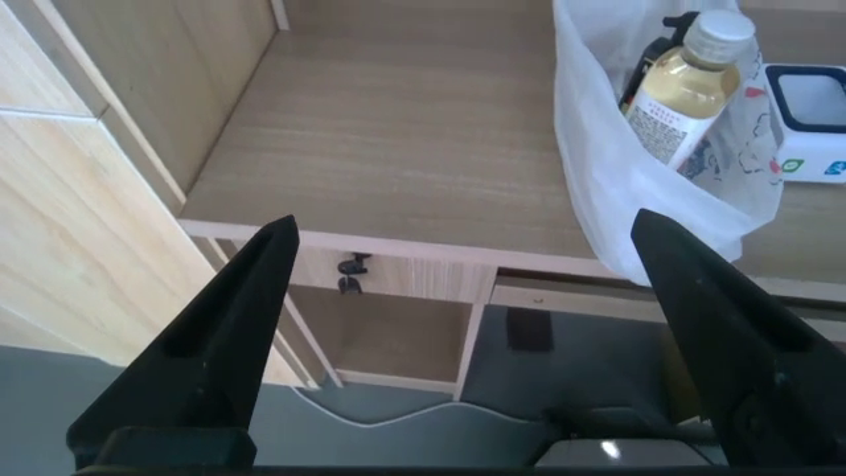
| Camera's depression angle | 56° |
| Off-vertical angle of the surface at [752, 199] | 18° |
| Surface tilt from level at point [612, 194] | 86° |
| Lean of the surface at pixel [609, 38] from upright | 20° |
